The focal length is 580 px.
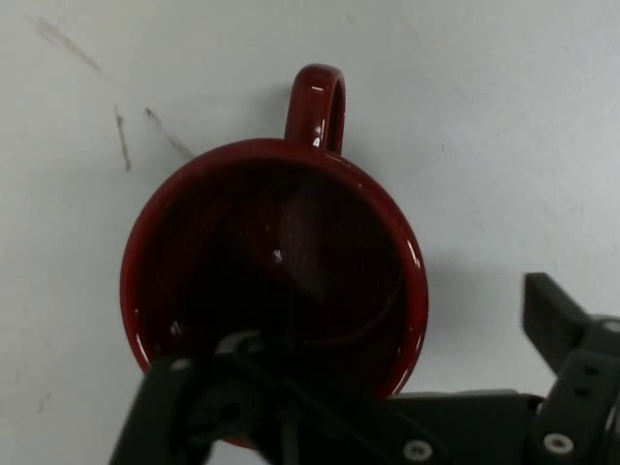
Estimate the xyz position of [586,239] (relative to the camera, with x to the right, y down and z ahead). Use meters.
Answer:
(0.119, 0.003, 0.255)

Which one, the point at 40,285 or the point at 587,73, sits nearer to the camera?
the point at 587,73

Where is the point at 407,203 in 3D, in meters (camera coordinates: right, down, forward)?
(0.043, -0.012, 0.261)

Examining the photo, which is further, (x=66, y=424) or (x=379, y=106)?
(x=66, y=424)

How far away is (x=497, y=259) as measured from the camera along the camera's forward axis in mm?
260

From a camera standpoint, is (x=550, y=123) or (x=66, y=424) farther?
(x=66, y=424)

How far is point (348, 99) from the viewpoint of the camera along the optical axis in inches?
10.08

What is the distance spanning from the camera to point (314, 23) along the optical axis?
0.835 ft

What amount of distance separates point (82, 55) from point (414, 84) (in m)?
0.151

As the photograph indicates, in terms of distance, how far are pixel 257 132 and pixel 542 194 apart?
4.99 inches

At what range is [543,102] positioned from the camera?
0.248 m

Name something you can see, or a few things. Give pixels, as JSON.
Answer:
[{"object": "mug", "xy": [273, 275]}]

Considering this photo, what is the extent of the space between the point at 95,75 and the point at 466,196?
17.5 centimetres

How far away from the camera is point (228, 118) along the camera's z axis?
0.859ft

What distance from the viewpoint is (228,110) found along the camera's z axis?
0.262 meters

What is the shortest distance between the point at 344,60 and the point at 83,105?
0.120 meters

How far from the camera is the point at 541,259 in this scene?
25.8 centimetres

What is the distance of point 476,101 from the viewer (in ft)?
0.825
